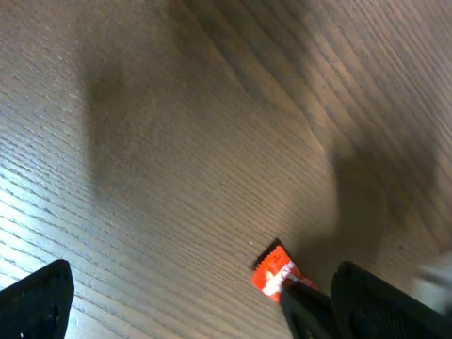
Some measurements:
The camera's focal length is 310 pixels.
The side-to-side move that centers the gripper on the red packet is 5.8 cm right.
